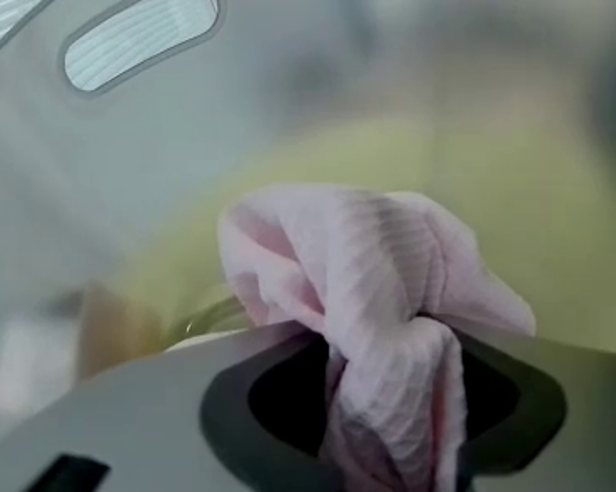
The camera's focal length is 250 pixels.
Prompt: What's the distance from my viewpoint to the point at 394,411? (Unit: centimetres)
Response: approximately 7.5 cm

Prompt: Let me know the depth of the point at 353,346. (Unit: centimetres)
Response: approximately 8.0 cm

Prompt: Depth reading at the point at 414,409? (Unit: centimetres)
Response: approximately 7.5 cm

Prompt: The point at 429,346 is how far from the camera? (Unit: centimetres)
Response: approximately 7.6 cm

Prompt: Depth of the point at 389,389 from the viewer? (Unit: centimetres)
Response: approximately 7.5 cm

